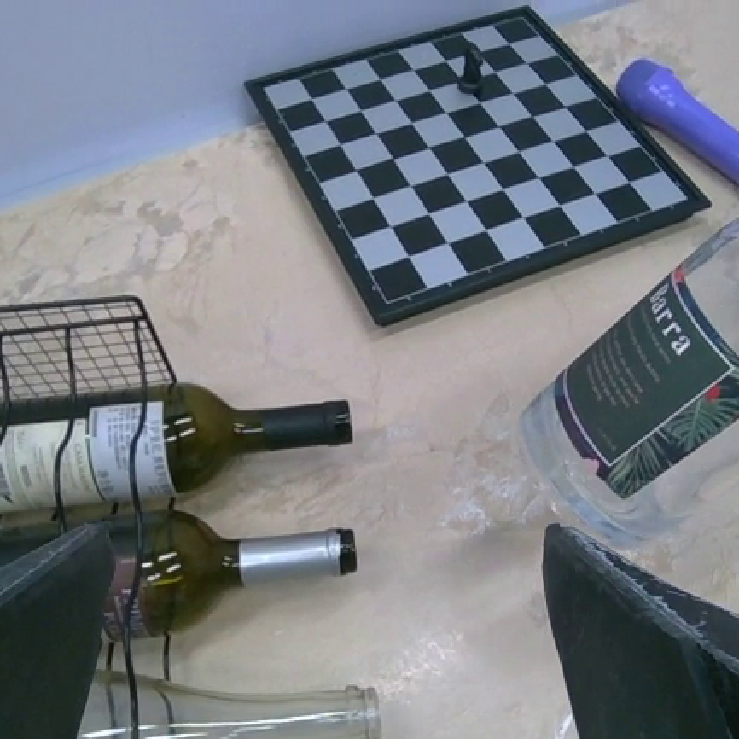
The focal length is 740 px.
Check whether the width of the paper label at 659,384 is under 0.039 m. Yes or no?

no

Which is the closer of the two, the wine bottle at 202,564 or the paper label at 659,384? Use a full sentence.

Of the wine bottle at 202,564 and the paper label at 659,384, the shallower in depth is the paper label.

Q: distance between the paper label at 659,384 and the chessboard at 468,188? [metres] Use a full sentence.

The straight-line distance between the paper label at 659,384 and the chessboard at 468,188 is 0.381 m.

